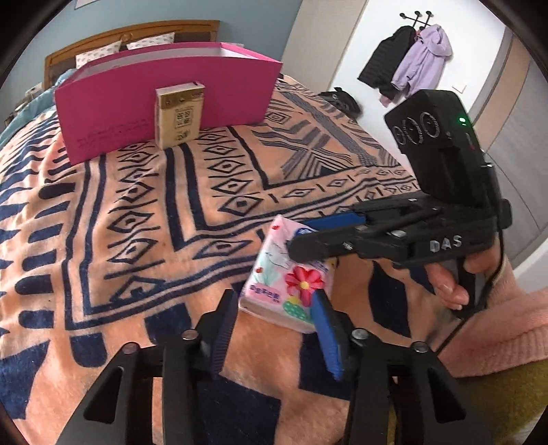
Less than 0.17 meters from the camera: is that where the spot at [211, 98] is? Return JSON.
Answer:
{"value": false}
Less than 0.3 meters from the camera: is that where the spot at [294, 80] is? Return JSON.
Answer:
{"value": false}
Less than 0.2 meters from the camera: is that where the spot at [188, 338] is? Return JSON.
Answer:
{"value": true}
Less than 0.2 meters from the camera: is that where the spot at [276, 112] is? Return JSON.
Answer:
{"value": false}
Less than 0.6 meters from the camera: is that where the spot at [267, 137] is? Return JSON.
Answer:
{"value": true}
